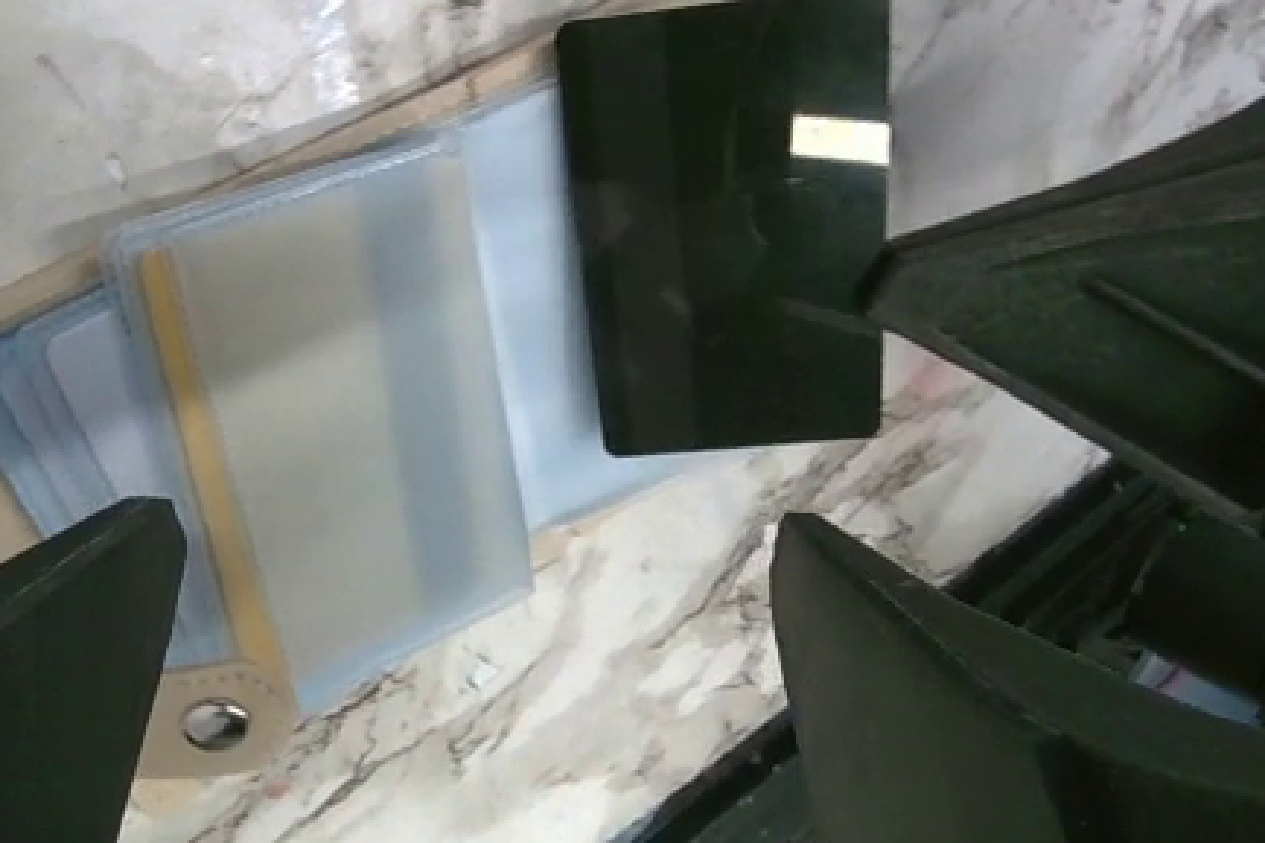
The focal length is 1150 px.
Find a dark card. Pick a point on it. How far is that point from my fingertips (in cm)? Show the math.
Where the fingertips would meet: pixel (463, 543), depth ≈ 14.9 cm
Dark card: pixel (727, 138), depth ≈ 19.3 cm
Ahead = object depth - fingertip depth = 19.3 - 14.9 = 4.4 cm
Right of the fingertips ≈ 4.3 cm
Down from the fingertips ≈ -6.3 cm
Distance = sqrt(ahead^2 + right^2 + down^2) = sqrt(4.4^2 + 4.3^2 + (-6.3)^2) = 8.8 cm
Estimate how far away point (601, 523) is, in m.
0.259
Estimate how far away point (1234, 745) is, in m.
0.075
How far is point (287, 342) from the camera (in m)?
0.176
